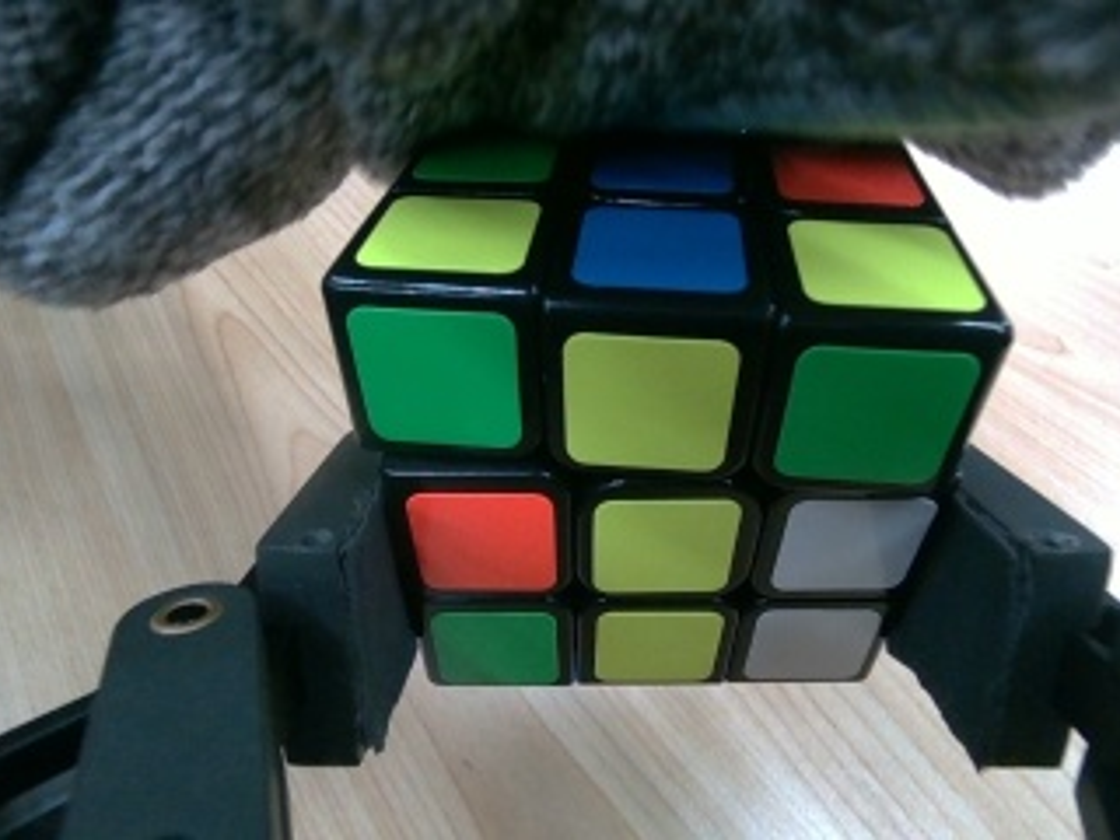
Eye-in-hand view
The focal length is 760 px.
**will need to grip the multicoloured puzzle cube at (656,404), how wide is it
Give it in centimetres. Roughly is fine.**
6 centimetres

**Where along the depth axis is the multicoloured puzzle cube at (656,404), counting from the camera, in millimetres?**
66 millimetres

